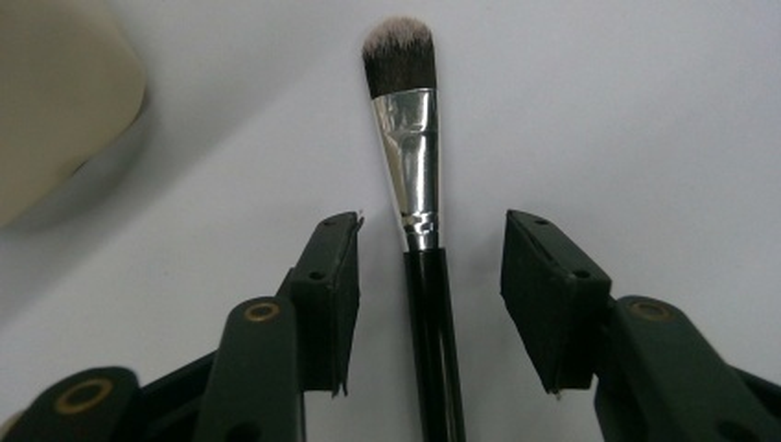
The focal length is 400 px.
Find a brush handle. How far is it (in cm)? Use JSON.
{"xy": [426, 288], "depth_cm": 11.0}
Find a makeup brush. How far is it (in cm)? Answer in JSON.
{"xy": [400, 67], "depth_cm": 11.5}
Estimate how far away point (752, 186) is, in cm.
11.5
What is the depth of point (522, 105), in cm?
12.0
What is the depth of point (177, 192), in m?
0.123
